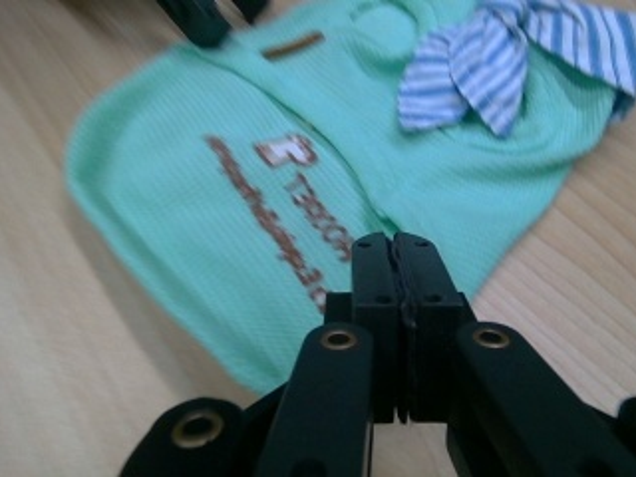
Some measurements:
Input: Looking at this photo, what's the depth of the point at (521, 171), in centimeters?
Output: Approximately 17.5 centimeters.
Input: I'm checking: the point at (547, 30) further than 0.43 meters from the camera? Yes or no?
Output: No.
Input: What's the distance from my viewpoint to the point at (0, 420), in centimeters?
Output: 13.3 centimeters or so.
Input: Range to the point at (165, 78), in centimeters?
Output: It's 20.5 centimeters away.
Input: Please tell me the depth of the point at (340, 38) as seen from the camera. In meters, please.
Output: Around 0.216 meters.
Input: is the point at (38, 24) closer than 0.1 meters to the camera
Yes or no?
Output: No.
